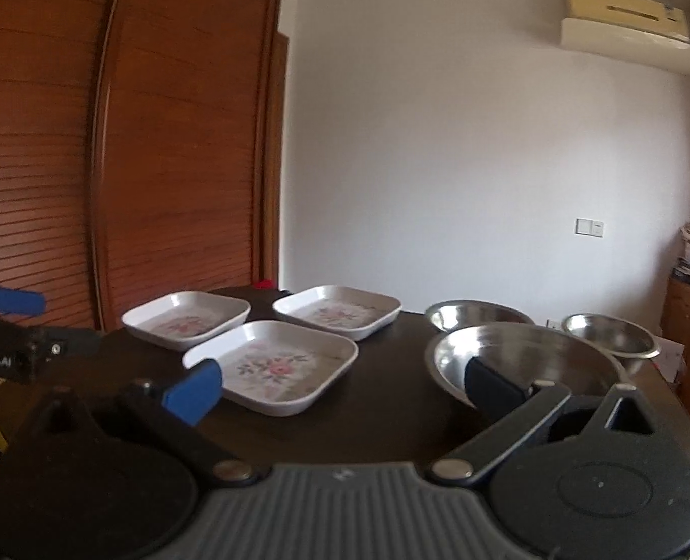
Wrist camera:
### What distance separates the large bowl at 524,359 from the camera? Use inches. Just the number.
12.5

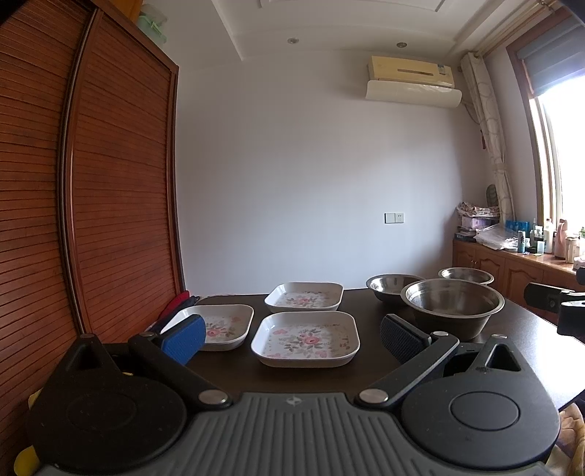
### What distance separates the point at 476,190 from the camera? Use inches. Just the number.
81.0

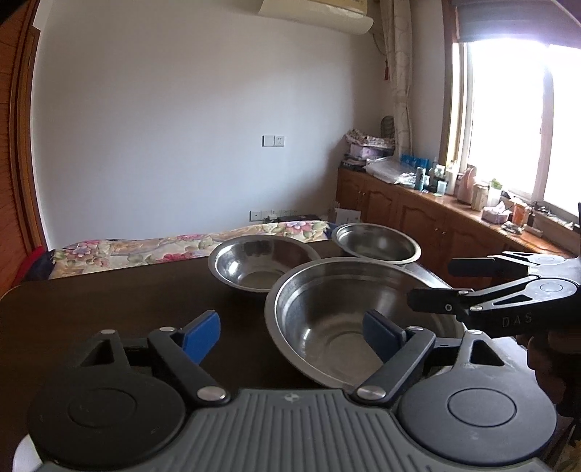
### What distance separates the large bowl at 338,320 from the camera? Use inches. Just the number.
10.0

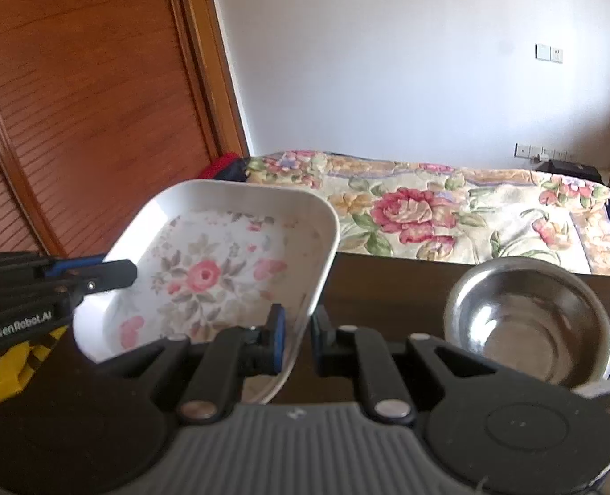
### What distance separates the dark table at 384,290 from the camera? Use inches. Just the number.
10.9

